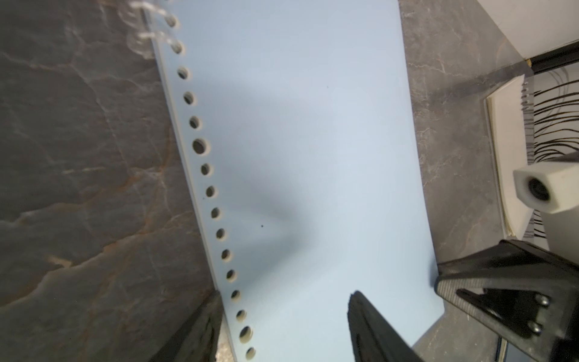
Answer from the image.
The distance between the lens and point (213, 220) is 10 cm.
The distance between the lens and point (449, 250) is 22 cm.
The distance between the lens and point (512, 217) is 32 cm.
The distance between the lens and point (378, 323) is 7 cm.
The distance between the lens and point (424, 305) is 19 cm.
